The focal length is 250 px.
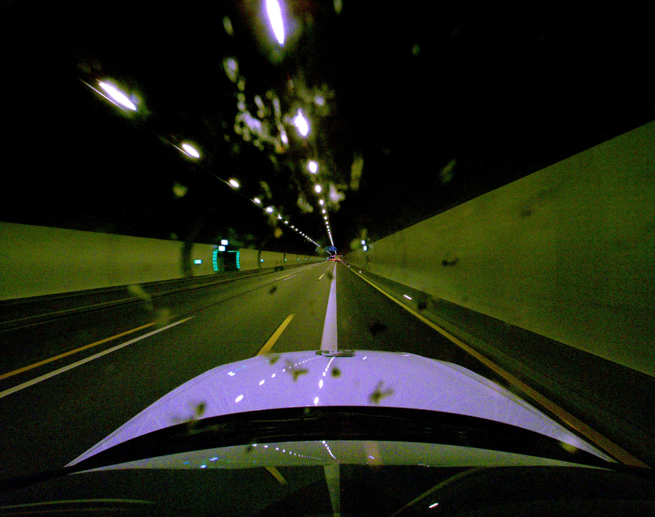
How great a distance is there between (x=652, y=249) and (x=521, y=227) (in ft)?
7.08

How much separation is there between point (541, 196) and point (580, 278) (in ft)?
5.20

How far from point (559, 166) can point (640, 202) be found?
1252 mm

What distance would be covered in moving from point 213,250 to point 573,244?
2710 centimetres

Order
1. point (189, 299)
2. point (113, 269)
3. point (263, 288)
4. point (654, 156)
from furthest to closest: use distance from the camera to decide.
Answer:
point (113, 269) → point (263, 288) → point (189, 299) → point (654, 156)

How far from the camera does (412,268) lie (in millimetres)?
12241

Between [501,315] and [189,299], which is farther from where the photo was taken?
[189,299]

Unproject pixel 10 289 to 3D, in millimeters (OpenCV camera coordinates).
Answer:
(-12621, 1250, 9631)

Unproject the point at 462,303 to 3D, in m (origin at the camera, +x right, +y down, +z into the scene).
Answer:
(3.76, 1.32, 7.07)

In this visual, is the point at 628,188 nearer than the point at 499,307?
Yes

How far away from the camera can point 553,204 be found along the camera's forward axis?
4.37 m

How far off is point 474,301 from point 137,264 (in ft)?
62.2

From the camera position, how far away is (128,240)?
1508 cm

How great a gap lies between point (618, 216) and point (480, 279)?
3325 mm

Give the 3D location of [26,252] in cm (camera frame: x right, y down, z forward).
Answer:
(-1278, -18, 1025)

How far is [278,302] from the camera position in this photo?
862cm

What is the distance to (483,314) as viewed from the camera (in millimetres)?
5939

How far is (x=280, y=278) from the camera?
19.4m

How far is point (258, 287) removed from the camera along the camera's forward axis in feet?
43.1

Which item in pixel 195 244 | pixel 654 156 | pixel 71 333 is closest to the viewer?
pixel 654 156

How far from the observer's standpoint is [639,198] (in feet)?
10.3

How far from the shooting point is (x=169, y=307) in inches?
316

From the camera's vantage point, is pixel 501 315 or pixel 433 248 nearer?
pixel 501 315
